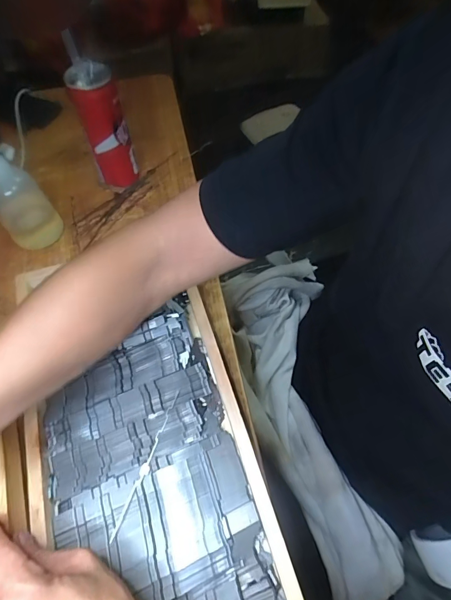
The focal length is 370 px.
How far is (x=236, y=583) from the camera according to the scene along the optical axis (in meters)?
0.291

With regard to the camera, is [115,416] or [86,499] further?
[115,416]

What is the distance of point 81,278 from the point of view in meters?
0.270

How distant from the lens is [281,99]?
1746mm

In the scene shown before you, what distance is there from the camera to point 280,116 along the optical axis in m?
1.481

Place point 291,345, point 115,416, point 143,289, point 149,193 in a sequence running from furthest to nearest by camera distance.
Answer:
point 291,345, point 149,193, point 115,416, point 143,289

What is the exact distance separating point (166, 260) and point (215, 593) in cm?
26.4

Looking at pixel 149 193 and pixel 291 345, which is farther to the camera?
pixel 291 345

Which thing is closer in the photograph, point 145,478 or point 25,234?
point 145,478

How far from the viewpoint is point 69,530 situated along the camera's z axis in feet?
1.029

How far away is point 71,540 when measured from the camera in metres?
0.311

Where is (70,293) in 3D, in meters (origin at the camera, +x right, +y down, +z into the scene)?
(-0.112, -0.005, 0.265)

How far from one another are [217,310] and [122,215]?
0.202 meters

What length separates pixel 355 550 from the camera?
0.462 metres

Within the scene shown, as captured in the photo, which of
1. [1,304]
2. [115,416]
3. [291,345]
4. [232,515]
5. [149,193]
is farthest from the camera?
[291,345]

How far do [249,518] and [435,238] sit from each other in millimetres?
265

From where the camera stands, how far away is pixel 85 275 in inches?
10.67

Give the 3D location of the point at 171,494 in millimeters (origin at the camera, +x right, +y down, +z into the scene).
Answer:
(-48, 174, 326)

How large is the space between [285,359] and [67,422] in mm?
338

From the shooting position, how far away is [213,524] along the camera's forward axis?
1.023 feet

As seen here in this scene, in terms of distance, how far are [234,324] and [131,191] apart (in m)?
0.262

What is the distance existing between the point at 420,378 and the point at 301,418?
28.1 cm

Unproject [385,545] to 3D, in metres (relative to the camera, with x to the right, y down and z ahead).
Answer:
(0.209, 0.321, 0.477)
